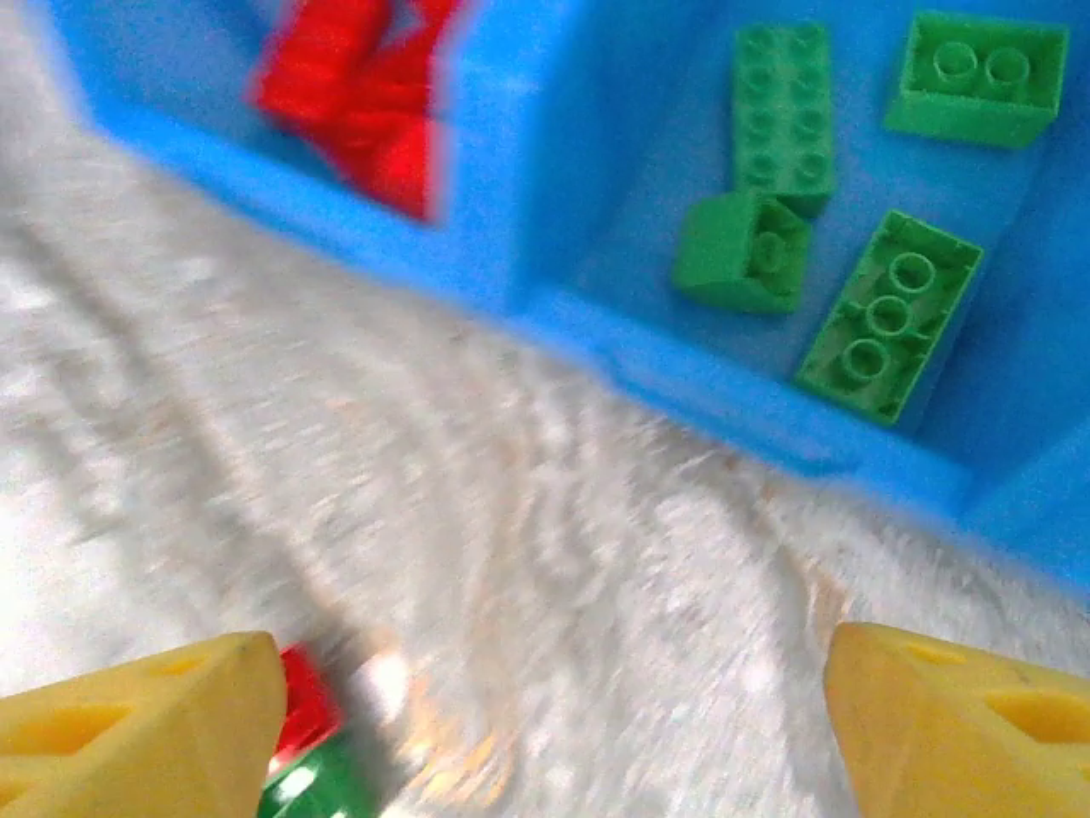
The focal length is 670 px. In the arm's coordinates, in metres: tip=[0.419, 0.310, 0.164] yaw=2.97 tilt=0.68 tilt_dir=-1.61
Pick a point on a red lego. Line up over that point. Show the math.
Red lego: pixel (312, 720)
Where the gripper would land: (598, 606)
Gap right in the image: about -0.093 m
Gap up in the image: about -0.033 m
Image right, in the arm's axes = (cos(yaw), sin(yaw)) = (cos(2.97), sin(2.97)) = (-0.985, 0.171)
Image up, in the arm's axes = (-sin(yaw), cos(yaw)) = (-0.171, -0.985)
Move = gap right * image right + gap up * image up = -0.093 * (-0.985, 0.171) + (-0.033) * (-0.171, -0.985) = (0.097, 0.017) m
New position = tip + move = (0.419, 0.310) + (0.097, 0.017) = (0.516, 0.327) m
Distance to move = sqrt(0.097^2 + 0.017^2) = 0.098 m
Lined up to begin with (within 0.02 m)? 0.098 >= 0.02, so no
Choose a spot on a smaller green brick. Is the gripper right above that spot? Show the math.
Smaller green brick: pixel (740, 263)
Where the gripper would land: (598, 606)
Gap right in the image: about 0.050 m
Gap up in the image: about 0.105 m
Image right, in the arm's axes = (cos(yaw), sin(yaw)) = (cos(2.97), sin(2.97)) = (-0.985, 0.171)
Image up, in the arm's axes = (-sin(yaw), cos(yaw)) = (-0.171, -0.985)
Move = gap right * image right + gap up * image up = 0.050 * (-0.985, 0.171) + 0.105 * (-0.171, -0.985) = (-0.067, -0.095) m
New position = tip + move = (0.419, 0.310) + (-0.067, -0.095) = (0.352, 0.215) m
Distance to move = sqrt((-0.067)^2 + (-0.095)^2) = 0.116 m
Lined up (within 0.02 m)? 0.116 >= 0.02, so no
